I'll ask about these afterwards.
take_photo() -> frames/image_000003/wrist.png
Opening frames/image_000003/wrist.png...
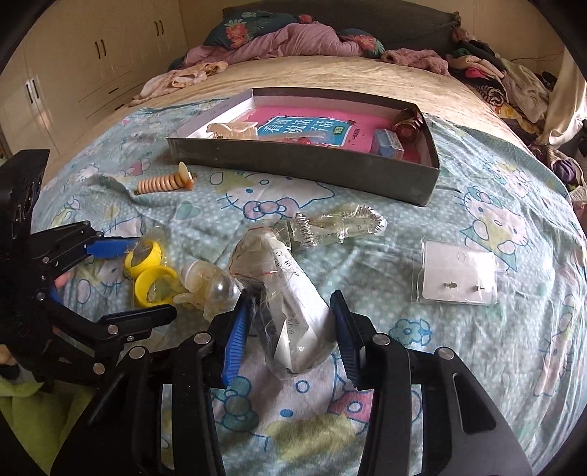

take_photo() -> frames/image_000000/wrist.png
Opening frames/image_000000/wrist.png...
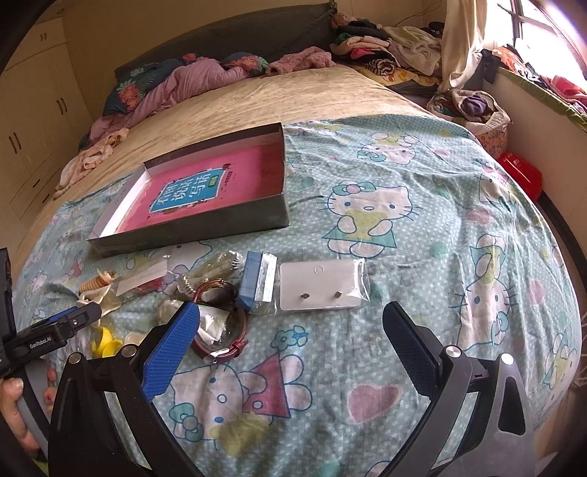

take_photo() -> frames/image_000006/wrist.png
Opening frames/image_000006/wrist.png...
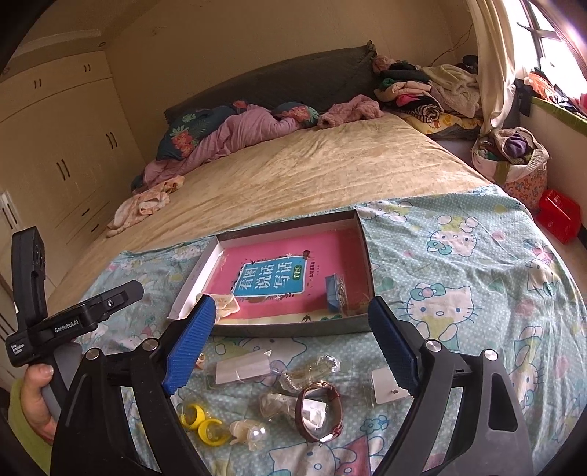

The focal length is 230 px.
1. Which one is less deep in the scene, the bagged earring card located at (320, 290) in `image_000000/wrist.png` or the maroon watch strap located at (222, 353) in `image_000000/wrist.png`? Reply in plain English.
When the bagged earring card located at (320, 290) in `image_000000/wrist.png` and the maroon watch strap located at (222, 353) in `image_000000/wrist.png` are compared by distance to the camera, the closer is the maroon watch strap.
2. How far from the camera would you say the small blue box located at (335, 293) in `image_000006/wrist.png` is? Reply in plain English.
By my estimate, the small blue box located at (335, 293) in `image_000006/wrist.png` is 26.7 cm from the camera.
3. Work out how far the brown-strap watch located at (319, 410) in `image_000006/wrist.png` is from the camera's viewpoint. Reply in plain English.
The camera is separated from the brown-strap watch located at (319, 410) in `image_000006/wrist.png` by 18.3 cm.
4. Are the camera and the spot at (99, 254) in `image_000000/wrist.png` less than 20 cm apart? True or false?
False
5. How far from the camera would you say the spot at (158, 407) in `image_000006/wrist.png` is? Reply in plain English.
The camera's distance to the spot at (158, 407) in `image_000006/wrist.png` comes out to 4.4 cm.
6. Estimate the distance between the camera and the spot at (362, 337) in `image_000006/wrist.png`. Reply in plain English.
The range from the camera to the spot at (362, 337) in `image_000006/wrist.png` is 24.2 cm.
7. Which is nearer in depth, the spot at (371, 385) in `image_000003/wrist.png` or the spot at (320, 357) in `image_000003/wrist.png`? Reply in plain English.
Comparing the spot at (371, 385) in `image_000003/wrist.png` with the spot at (320, 357) in `image_000003/wrist.png`, the nearer to the camera is the spot at (371, 385) in `image_000003/wrist.png`.
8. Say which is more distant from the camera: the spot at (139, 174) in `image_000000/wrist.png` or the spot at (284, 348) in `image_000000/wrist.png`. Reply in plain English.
Of the spot at (139, 174) in `image_000000/wrist.png` and the spot at (284, 348) in `image_000000/wrist.png`, the more distant from the viewpoint is the spot at (139, 174) in `image_000000/wrist.png`.
